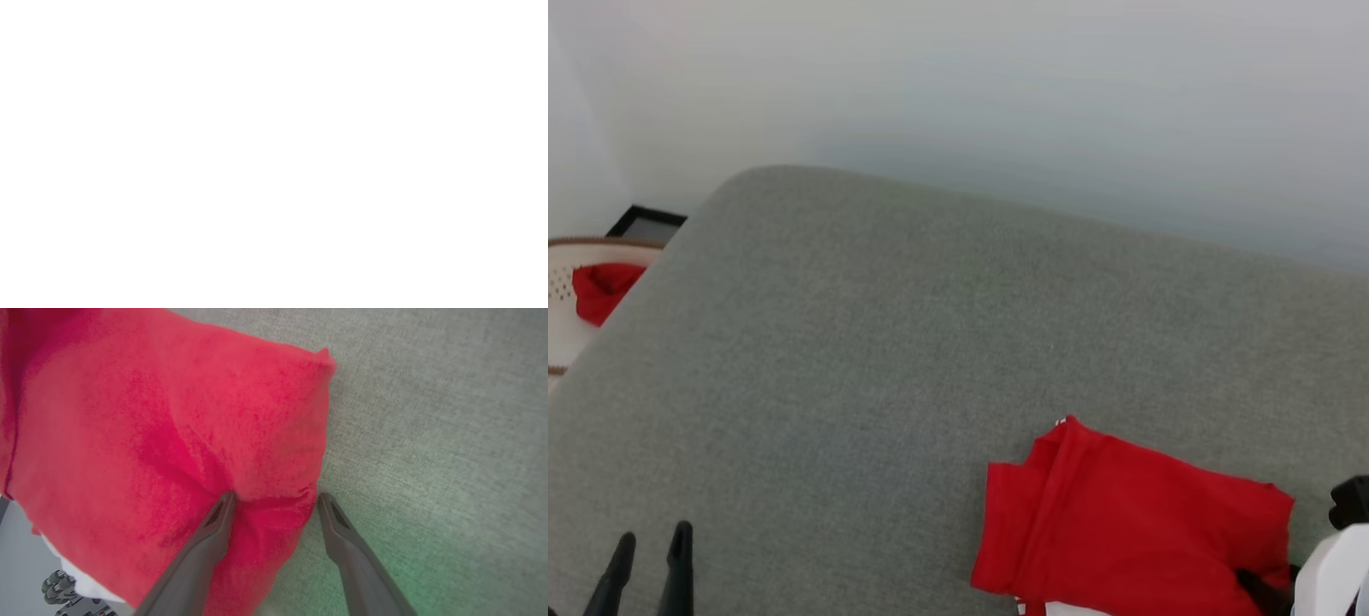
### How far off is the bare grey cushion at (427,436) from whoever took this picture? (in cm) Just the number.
9

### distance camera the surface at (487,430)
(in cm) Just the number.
8

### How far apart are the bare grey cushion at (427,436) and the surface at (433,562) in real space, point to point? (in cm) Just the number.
5

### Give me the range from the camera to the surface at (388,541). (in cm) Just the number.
9

